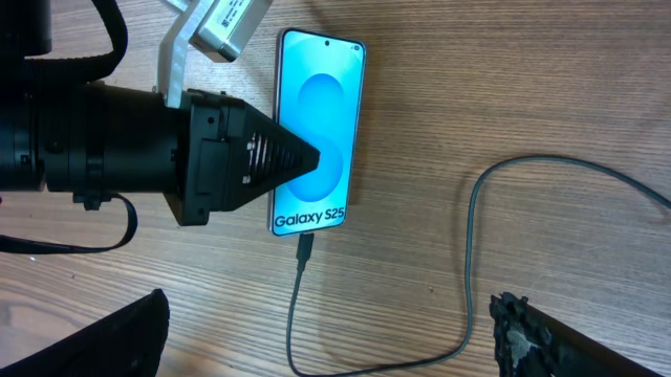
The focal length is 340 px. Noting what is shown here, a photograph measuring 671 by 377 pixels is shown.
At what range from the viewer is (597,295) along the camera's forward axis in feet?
0.874

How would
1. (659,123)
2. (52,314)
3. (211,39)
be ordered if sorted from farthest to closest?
(52,314) > (659,123) > (211,39)

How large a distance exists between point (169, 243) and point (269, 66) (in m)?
0.222

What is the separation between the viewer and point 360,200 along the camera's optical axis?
0.303 m

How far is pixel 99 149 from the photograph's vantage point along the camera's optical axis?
0.517 ft

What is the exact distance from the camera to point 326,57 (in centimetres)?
23.4

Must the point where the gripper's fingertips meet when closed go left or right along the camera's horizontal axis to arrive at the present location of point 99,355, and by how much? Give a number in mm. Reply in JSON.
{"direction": "left", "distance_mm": 46}

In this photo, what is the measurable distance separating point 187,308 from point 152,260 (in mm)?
68

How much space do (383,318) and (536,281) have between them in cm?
13.6

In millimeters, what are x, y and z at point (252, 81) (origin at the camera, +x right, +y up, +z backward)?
(-72, 96, -306)

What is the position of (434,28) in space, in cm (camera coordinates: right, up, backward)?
(7.8, 12.1, -25.8)

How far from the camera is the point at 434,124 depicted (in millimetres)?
272

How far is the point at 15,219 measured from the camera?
1.420 ft

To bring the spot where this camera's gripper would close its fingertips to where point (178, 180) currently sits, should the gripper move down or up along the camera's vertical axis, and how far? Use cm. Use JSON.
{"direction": "up", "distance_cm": 3.9}

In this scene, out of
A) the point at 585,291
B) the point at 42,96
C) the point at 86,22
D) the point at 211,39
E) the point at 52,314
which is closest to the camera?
the point at 42,96

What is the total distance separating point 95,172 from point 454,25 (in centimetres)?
25.2

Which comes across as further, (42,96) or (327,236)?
(327,236)

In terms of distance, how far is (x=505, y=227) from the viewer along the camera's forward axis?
0.274m

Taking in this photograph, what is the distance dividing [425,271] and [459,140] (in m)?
0.118

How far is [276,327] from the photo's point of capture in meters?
0.358

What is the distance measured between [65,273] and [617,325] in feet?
1.934

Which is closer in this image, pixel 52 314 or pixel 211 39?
pixel 211 39

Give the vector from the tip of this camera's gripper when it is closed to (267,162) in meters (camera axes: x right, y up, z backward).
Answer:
(-0.040, 0.051, -0.120)

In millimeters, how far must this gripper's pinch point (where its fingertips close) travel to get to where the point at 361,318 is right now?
252

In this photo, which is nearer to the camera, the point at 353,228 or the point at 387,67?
the point at 387,67

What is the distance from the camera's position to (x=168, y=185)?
182 millimetres

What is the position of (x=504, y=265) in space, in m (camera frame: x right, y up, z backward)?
(0.144, -0.065, -0.281)
